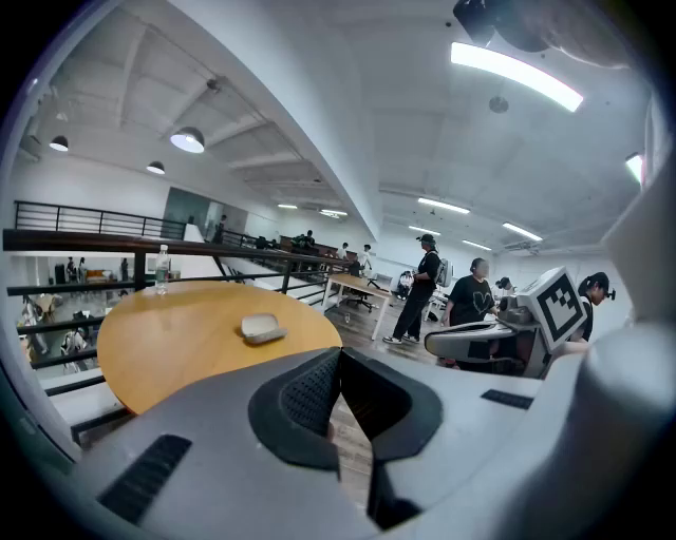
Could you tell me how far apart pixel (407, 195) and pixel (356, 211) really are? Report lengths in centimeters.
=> 210.4 cm.
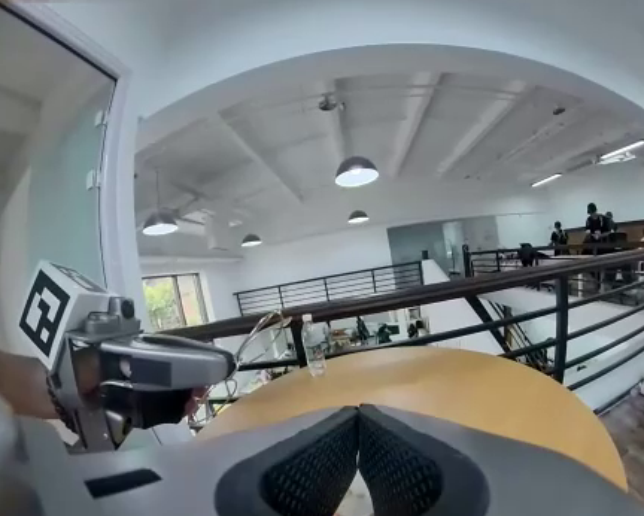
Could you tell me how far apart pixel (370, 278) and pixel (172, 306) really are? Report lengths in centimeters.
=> 509.1 cm.
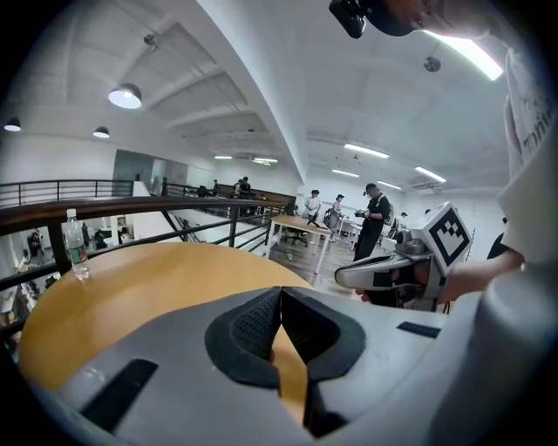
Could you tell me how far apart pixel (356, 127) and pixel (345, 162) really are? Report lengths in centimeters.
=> 225.8 cm.
